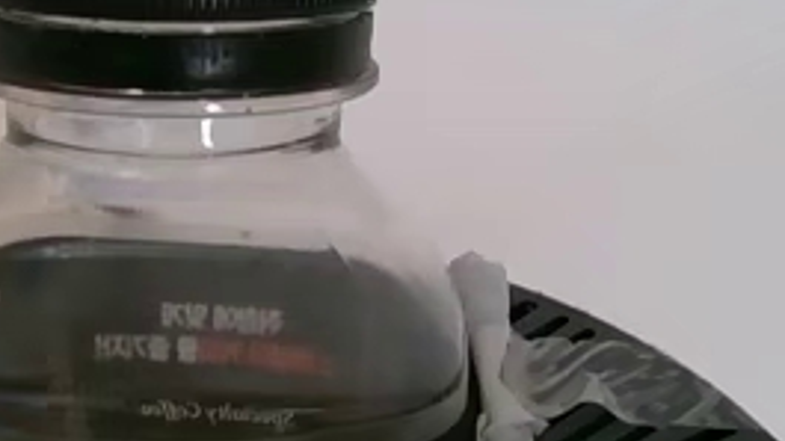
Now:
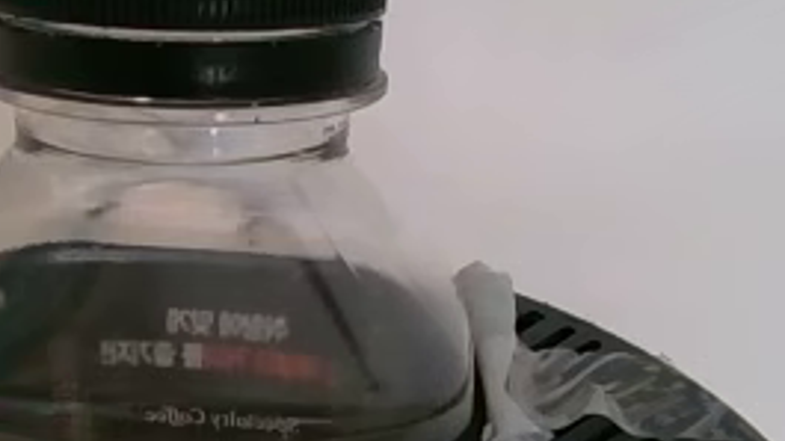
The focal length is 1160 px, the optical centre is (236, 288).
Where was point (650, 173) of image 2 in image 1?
[496, 167]
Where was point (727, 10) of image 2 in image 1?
out of view
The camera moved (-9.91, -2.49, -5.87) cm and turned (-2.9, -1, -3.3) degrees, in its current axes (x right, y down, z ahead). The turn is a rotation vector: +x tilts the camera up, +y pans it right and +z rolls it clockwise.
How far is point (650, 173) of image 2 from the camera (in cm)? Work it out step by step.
In image 1: (496, 167)
Lens distortion: small
With the camera's turn undone = (496, 167) rotated by (2.9, 1, 3.3) degrees = (527, 123)
Disparity in x = 527 - 650 = -123 px
Pixels from centre = 527 - 236 = 291 px
Depth = (focal length × move right - pixels from centre × move ahead) / disparity = (1160 × (-9.91) - 291 × (-5.87)) / (-123) = (-11495.6 - (-1708.17)) / (-123) = -9787.43 / (-123) = 79.6 cm
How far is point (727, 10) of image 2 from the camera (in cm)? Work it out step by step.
In image 1: out of view, so can't triangulate
Depth by eye ≈ 63.2 cm
